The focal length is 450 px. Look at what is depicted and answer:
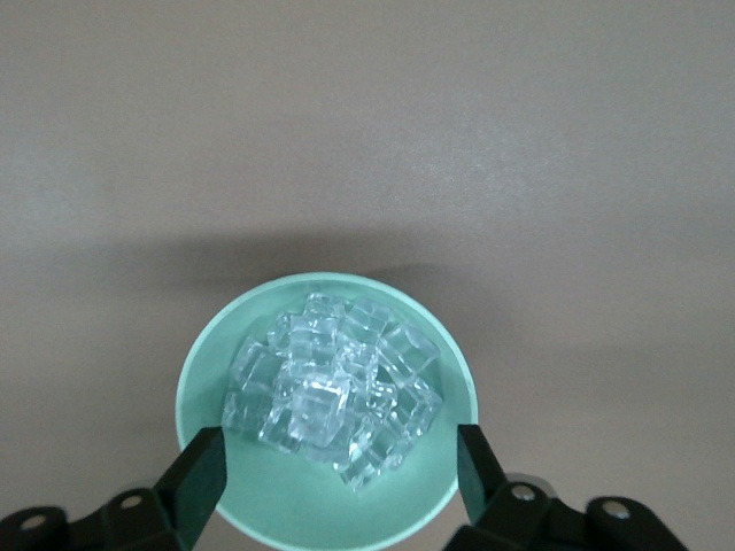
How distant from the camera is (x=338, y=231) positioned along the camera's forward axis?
0.775ft

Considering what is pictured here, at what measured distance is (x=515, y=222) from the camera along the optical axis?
234 mm

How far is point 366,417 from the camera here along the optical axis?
0.740 feet

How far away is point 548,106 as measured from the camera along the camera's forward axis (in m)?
0.23

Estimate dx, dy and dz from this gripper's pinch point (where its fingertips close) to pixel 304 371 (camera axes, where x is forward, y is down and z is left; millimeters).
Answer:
(57, -13, 22)

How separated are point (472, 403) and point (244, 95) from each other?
0.19 metres

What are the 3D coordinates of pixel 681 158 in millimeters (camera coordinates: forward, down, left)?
(228, -61, -162)

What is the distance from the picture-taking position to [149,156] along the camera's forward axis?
0.23 metres

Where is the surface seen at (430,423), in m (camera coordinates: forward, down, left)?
(0.219, 0.072, -0.030)

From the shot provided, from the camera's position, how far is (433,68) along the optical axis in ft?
0.73

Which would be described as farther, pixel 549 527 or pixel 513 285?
pixel 513 285

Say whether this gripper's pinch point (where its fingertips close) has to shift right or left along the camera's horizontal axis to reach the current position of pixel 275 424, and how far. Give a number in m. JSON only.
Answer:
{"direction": "left", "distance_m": 0.037}

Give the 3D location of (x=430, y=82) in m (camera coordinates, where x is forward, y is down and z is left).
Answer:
(0.225, -0.099, -0.030)

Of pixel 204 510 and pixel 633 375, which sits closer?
pixel 204 510

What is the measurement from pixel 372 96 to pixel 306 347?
0.429 feet

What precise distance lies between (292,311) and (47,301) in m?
0.14

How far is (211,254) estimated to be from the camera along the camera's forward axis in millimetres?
239

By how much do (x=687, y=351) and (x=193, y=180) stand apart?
284 millimetres

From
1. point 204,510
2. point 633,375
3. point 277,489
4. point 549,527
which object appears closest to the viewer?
point 549,527

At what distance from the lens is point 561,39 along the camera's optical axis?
221mm

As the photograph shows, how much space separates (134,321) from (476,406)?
18.7 cm

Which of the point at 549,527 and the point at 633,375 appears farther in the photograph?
the point at 633,375

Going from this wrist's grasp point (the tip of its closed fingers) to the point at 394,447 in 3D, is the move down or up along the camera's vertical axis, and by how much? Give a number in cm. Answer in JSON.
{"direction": "down", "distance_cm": 2.7}

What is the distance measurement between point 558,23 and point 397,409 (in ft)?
0.69

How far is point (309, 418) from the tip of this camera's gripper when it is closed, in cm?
6.5

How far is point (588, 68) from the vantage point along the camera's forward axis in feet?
0.73

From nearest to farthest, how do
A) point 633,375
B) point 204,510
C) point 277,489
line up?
point 204,510 < point 277,489 < point 633,375
